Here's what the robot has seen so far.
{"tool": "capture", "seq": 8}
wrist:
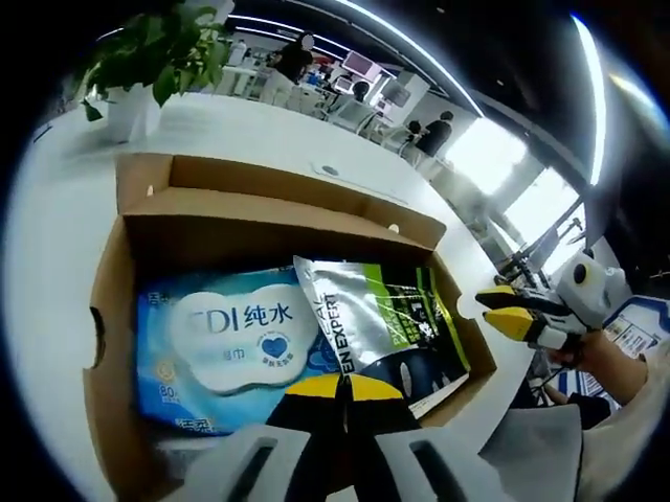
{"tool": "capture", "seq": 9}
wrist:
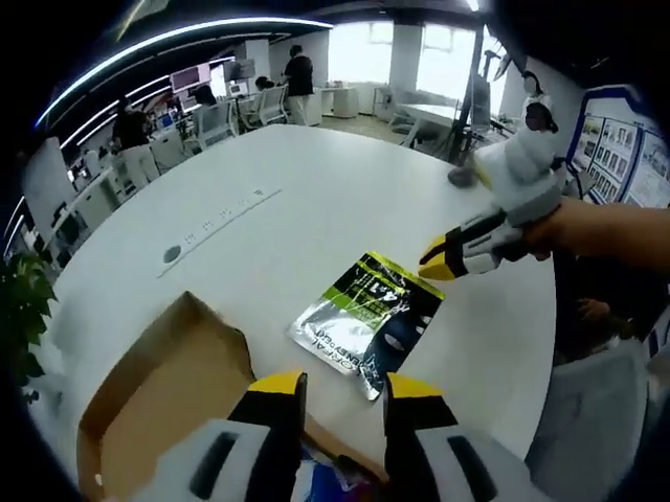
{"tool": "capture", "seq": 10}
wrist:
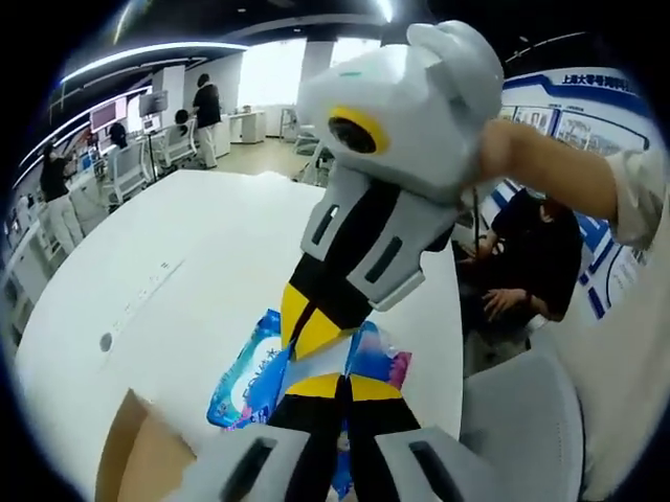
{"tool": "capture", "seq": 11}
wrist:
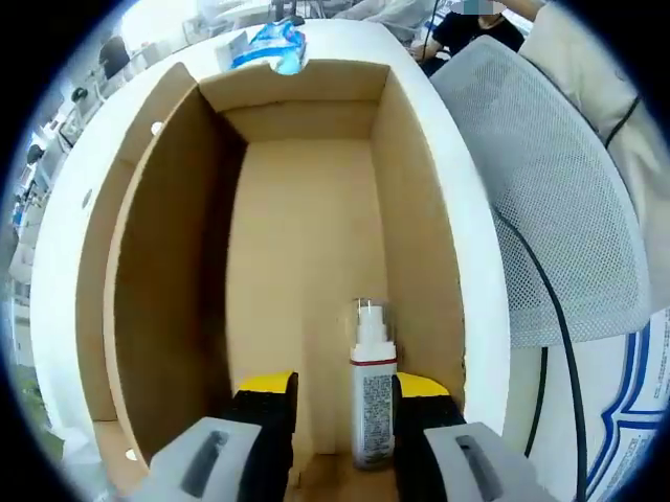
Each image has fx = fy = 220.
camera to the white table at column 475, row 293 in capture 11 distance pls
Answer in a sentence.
In camera coordinates, the white table at column 475, row 293 in capture 11 has a depth of 170 millimeters.
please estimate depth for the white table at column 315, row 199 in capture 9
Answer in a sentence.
In camera coordinates, the white table at column 315, row 199 in capture 9 has a depth of 386 millimeters.
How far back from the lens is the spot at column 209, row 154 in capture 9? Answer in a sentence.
The picture puts the spot at column 209, row 154 in capture 9 at a depth of 616 millimeters.
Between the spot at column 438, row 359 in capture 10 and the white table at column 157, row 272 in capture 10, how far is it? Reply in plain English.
Straight-line distance, the white table at column 157, row 272 in capture 10 to the spot at column 438, row 359 in capture 10: 555 millimeters.
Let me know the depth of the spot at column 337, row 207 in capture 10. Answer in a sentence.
The camera sees the spot at column 337, row 207 in capture 10 at a depth of 128 millimeters.
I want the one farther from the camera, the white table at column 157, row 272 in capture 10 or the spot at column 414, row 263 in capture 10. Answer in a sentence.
Of the white table at column 157, row 272 in capture 10 and the spot at column 414, row 263 in capture 10, the one sitting further away is the white table at column 157, row 272 in capture 10.
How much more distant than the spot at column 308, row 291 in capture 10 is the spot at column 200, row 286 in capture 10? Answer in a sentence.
The additional distance from the camera to the spot at column 200, row 286 in capture 10, beyond the spot at column 308, row 291 in capture 10, is 207 millimeters.
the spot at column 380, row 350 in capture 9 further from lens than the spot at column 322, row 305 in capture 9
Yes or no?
No.
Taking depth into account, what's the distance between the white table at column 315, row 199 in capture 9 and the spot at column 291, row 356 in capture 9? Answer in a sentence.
The distance of the white table at column 315, row 199 in capture 9 from the spot at column 291, row 356 in capture 9 is about 279 millimeters.
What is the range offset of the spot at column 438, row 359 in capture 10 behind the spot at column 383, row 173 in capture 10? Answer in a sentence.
The range offset of the spot at column 438, row 359 in capture 10 beyond the spot at column 383, row 173 in capture 10 is 208 millimeters.
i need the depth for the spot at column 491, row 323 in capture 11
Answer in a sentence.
Measured from the camera, the spot at column 491, row 323 in capture 11 is 166 millimeters away.
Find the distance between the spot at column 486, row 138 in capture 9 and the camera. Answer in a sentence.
The spot at column 486, row 138 in capture 9 sits 532 millimeters from the camera.
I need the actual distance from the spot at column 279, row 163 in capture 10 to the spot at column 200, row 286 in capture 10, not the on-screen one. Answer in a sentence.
The spot at column 279, row 163 in capture 10 and the spot at column 200, row 286 in capture 10 are 2961 millimeters apart.
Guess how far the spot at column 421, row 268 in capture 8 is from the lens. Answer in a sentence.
The z-distance from the camera to the spot at column 421, row 268 in capture 8 is 217 millimeters.
